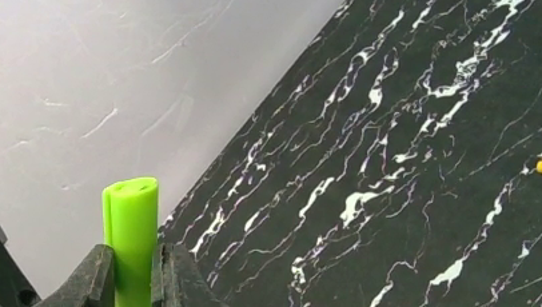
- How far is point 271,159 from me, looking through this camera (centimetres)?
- 69.3 cm.
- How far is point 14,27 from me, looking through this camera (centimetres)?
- 63.5 cm.
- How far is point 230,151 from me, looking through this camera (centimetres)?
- 75.9 cm.
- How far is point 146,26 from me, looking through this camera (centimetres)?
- 71.2 cm.
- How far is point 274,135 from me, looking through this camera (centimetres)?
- 71.8 cm.
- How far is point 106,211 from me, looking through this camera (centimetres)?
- 13.5 cm.
